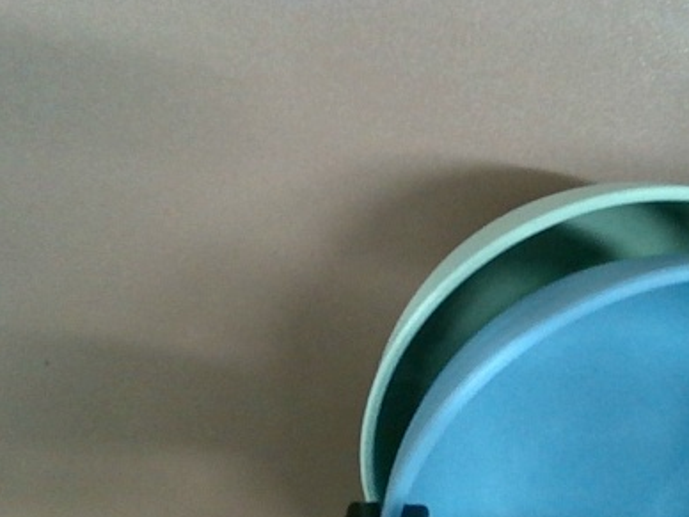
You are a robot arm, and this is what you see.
Please tell me the depth of the point at (x=9, y=171) as seen from the camera. Give it in cm.

About 20.4 cm.

closer to camera: the point at (x=63, y=246) or the point at (x=558, y=217)?

I'd say the point at (x=558, y=217).

Find the distance between the point at (x=148, y=128) and the point at (x=558, y=217). Give it in cm.

Around 11.5 cm.

How far are the point at (x=393, y=190) and the point at (x=350, y=455) from each other (cm)?

9.0 cm or so.

Estimate depth: the point at (x=148, y=128). Give it in cm.

Around 20.0 cm.

